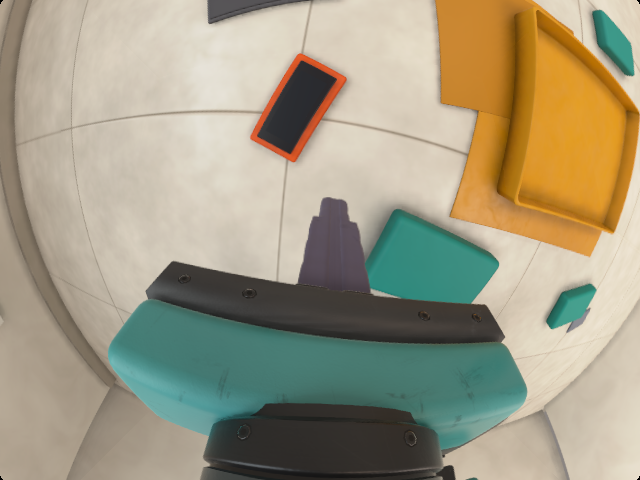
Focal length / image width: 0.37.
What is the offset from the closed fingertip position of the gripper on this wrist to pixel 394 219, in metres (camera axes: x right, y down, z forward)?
(0.109, -0.008, 0.165)

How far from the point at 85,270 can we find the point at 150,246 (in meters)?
0.43

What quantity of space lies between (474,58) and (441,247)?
1.100ft

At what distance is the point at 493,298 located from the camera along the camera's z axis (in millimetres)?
488

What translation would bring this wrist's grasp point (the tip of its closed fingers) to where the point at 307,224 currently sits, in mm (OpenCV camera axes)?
(-33, -2, 216)

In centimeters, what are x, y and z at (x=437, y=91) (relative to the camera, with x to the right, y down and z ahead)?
(18.7, -23.6, 29.8)

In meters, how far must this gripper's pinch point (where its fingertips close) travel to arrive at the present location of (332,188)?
0.19

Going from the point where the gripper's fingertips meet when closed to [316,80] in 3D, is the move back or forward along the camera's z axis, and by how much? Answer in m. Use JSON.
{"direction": "forward", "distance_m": 0.088}

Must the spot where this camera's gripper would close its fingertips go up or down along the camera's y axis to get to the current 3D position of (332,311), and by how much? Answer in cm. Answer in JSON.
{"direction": "down", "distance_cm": 4.7}

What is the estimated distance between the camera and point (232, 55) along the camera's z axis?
11.29 inches

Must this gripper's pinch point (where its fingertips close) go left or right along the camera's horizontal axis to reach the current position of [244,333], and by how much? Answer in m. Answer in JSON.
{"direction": "left", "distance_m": 0.031}

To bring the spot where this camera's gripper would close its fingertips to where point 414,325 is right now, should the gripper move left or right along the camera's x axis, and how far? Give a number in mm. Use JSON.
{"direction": "right", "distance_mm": 19}

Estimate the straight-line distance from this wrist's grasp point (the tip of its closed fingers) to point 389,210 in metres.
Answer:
0.23

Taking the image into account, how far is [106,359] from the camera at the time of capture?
0.89 meters

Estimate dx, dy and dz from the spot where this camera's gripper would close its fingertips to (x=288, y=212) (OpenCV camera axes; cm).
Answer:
(-6.6, -2.3, 20.7)

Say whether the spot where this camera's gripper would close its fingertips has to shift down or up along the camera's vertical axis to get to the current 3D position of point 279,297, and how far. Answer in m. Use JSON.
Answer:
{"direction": "down", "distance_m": 0.043}

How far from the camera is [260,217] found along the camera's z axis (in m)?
0.42

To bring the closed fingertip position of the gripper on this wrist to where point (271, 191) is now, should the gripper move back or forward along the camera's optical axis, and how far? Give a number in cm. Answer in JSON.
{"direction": "forward", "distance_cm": 19.0}

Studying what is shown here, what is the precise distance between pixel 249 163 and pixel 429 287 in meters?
0.39

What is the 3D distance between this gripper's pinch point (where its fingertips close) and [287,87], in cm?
22.8
